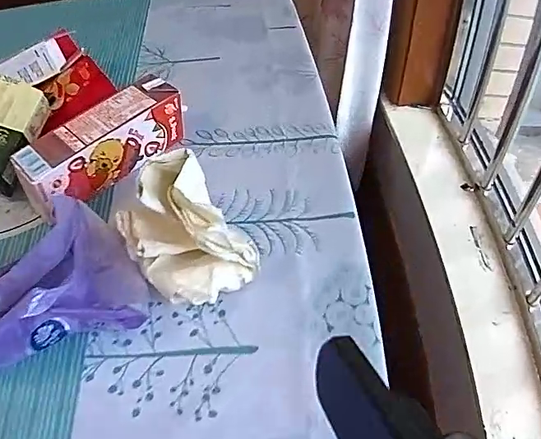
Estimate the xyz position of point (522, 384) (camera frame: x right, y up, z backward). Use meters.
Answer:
(0.377, -0.232, -0.637)

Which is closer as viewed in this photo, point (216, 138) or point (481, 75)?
point (216, 138)

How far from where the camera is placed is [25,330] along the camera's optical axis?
266 millimetres

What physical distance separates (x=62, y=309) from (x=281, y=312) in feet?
0.444

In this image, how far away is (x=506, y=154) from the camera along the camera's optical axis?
2.555ft

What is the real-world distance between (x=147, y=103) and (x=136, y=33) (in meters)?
0.209

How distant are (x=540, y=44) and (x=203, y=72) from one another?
0.498 m

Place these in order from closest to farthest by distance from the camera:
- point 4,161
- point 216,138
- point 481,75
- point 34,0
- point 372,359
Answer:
point 372,359
point 4,161
point 216,138
point 481,75
point 34,0

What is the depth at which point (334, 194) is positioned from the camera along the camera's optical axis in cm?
38.1

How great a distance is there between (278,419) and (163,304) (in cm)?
10.6

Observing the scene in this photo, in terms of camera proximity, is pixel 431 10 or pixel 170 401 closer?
pixel 170 401

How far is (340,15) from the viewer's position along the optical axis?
0.810 meters

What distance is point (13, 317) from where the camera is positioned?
0.246 metres

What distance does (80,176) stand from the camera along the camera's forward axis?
341 mm

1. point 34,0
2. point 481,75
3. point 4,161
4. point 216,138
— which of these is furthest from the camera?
point 34,0

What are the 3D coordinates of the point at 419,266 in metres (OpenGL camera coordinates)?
(0.269, -0.083, -0.868)

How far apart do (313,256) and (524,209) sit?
0.527 meters

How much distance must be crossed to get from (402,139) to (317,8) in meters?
0.291

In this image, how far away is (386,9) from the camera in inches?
32.07

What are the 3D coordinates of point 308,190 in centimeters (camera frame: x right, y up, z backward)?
(2.9, 2.2, -38.3)

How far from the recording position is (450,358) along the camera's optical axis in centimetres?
73.0

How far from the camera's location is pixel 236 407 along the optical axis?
0.907ft

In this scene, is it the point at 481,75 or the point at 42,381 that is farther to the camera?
the point at 481,75
